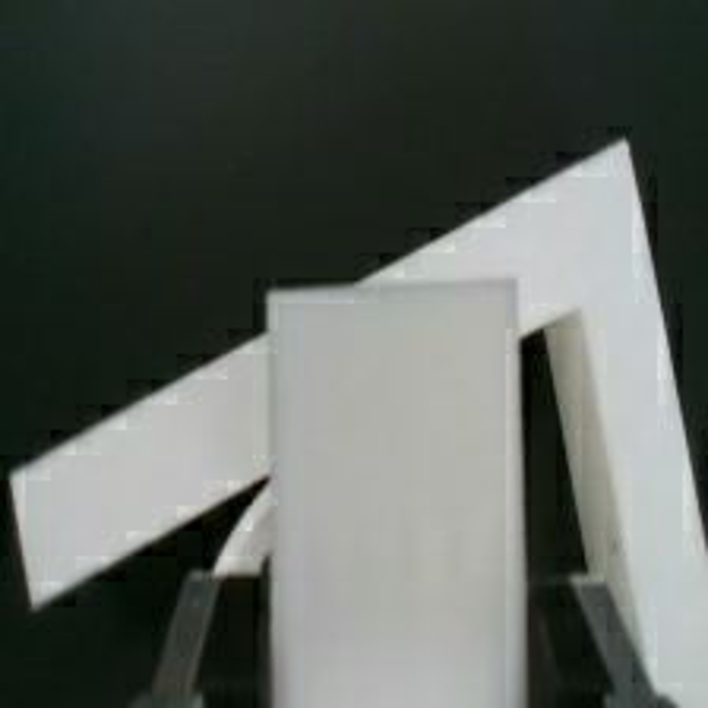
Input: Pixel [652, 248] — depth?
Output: 16.1 centimeters or so.
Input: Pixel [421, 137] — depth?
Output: It's about 16.3 centimeters away.
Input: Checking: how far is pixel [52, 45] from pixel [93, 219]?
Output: That's roughly 3.6 centimeters.
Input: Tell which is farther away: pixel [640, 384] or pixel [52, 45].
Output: That would be pixel [52, 45].
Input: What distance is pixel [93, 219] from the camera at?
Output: I'd estimate 16.5 centimeters.
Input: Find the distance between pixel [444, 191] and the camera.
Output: Looks like 16.3 centimeters.
